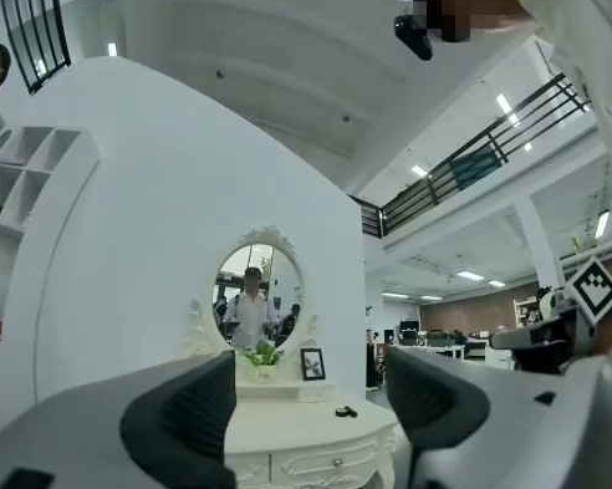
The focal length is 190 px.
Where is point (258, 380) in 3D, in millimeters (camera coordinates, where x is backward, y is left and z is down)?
(-653, 203, 554)

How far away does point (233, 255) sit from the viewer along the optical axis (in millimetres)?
964

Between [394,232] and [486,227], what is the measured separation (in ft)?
5.494

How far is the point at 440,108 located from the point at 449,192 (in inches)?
95.36

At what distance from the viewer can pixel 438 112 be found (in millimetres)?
3389

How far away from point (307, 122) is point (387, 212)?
10.836 ft

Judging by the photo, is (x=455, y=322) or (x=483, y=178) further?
(x=455, y=322)

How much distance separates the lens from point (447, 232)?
8.211ft

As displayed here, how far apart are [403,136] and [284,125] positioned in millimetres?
3256

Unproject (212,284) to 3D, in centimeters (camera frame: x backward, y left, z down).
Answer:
(-84.9, 45.7, 18.8)

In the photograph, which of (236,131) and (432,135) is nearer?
(236,131)

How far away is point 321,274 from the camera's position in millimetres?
1119

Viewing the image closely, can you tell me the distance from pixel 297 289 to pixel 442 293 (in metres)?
6.812

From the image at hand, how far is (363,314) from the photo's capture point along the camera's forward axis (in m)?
1.152

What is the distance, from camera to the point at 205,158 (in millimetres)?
1141

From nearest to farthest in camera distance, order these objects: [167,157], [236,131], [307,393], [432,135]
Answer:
[307,393]
[167,157]
[236,131]
[432,135]

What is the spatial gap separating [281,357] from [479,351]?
24.473ft

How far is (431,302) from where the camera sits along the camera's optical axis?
228.19 inches

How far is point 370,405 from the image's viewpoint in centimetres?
63.7

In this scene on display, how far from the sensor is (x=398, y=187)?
18.892ft

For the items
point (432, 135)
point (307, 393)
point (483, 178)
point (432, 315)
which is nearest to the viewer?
point (307, 393)

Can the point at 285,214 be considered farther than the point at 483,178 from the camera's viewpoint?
No

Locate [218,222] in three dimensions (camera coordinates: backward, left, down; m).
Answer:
(-1.003, 0.490, -0.129)
